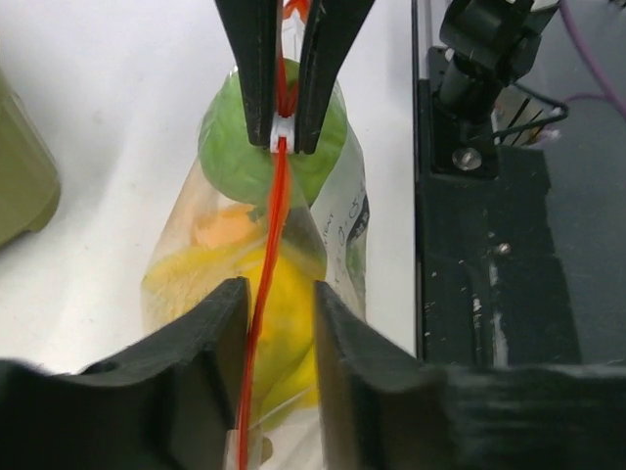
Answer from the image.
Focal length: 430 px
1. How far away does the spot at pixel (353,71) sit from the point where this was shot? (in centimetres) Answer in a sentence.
The camera sees the spot at pixel (353,71) at a depth of 52.5 centimetres.
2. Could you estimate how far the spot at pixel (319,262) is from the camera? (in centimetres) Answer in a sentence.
Along the camera's viewing axis, the spot at pixel (319,262) is 18.8 centimetres out.
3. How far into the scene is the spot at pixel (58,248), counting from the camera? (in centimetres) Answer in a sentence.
In camera coordinates, the spot at pixel (58,248) has a depth of 37.7 centimetres.
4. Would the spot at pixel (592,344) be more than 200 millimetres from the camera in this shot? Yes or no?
Yes
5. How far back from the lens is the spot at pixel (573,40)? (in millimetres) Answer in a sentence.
From where the picture was taken, the spot at pixel (573,40) is about 579 millimetres away.
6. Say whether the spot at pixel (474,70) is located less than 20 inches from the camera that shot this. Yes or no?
Yes
